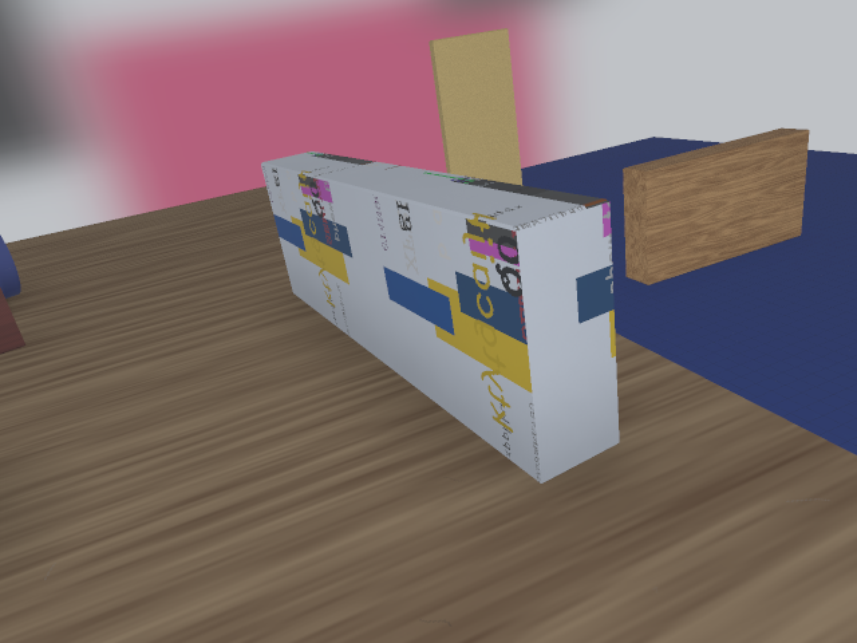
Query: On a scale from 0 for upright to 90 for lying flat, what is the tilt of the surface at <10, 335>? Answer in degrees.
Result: approximately 0 degrees
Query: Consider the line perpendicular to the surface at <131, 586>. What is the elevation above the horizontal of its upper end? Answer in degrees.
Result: approximately 90 degrees
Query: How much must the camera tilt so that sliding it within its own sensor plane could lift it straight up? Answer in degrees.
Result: approximately 23 degrees
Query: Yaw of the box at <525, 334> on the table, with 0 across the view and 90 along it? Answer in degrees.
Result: approximately 61 degrees
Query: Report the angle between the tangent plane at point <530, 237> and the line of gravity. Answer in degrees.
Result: approximately 0 degrees
